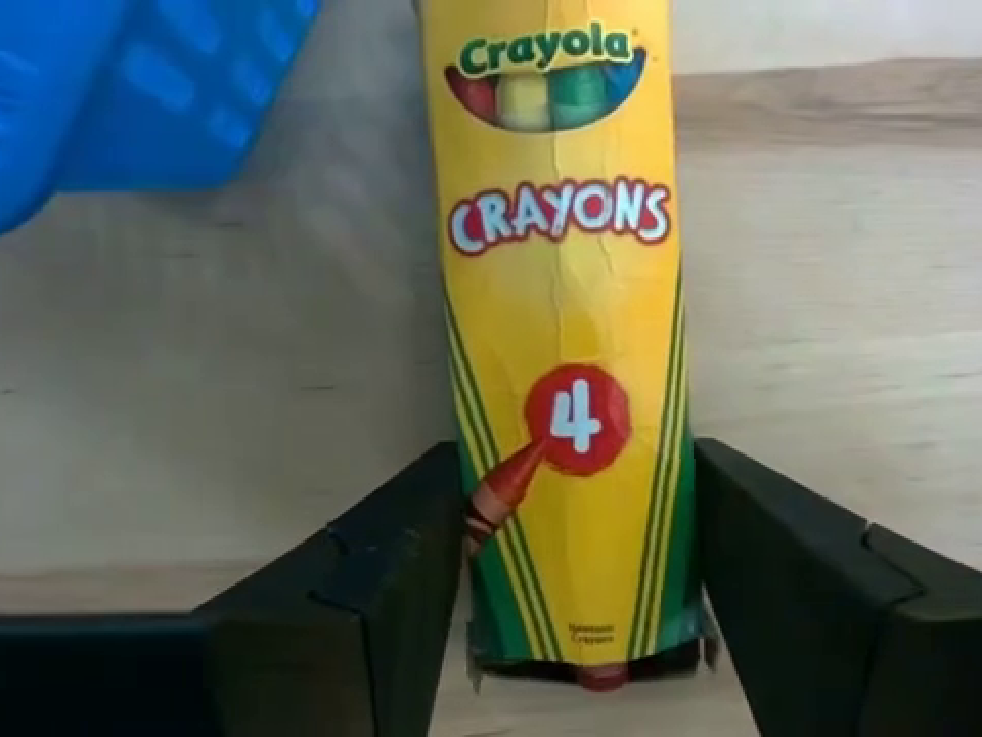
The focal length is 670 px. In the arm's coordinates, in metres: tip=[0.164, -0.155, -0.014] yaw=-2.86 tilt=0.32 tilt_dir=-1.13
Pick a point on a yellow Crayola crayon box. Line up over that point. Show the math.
Yellow Crayola crayon box: at (573, 351)
Where the gripper would land: (594, 481)
Error right in the picture ≈ -0.003 m
Error up in the picture ≈ 0.022 m
Picture right, in the arm's axes = (cos(yaw), sin(yaw)) = (cos(-2.86), sin(-2.86)) = (-0.961, -0.278)
Picture up, in the arm's axes = (-sin(yaw), cos(yaw)) = (0.278, -0.961)
Move = error right × picture right + error up × picture up = -0.003 × (-0.961, -0.278) + 0.022 × (0.278, -0.961) = (0.009, -0.020) m
Goal = tip + move = (0.164, -0.155) + (0.009, -0.020) = (0.173, -0.175) m
Distance to move = √(0.009² + (-0.020)²) = 0.022 m
Lined up to begin with (within 0.02 m)? 0.022 ≥ 0.02, so no
